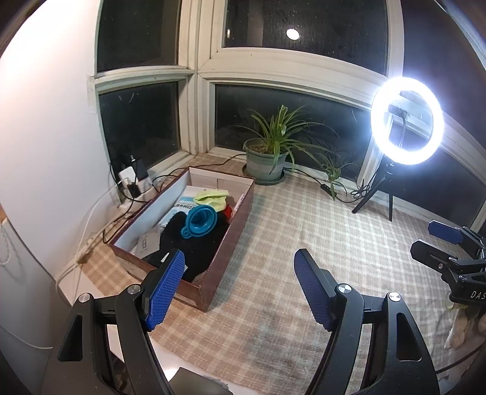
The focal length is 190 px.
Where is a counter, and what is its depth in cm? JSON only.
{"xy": [304, 243], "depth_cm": 42.3}
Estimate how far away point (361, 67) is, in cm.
37.3
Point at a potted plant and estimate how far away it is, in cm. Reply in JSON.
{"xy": [267, 158], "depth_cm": 55.2}
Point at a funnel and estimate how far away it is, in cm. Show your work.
Pixel: (199, 220)
Opposite edges: (194, 237), (207, 205)
Span in pixels = √((207 − 194)² + (237 − 205)²) = 35 px
Actual span ≈ 6.6 cm
Depth = focal length × actual span / span in pixels = 190 × 6.6 / 35 = 35.8 cm
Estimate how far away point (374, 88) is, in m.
0.387
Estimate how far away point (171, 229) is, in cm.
32.5
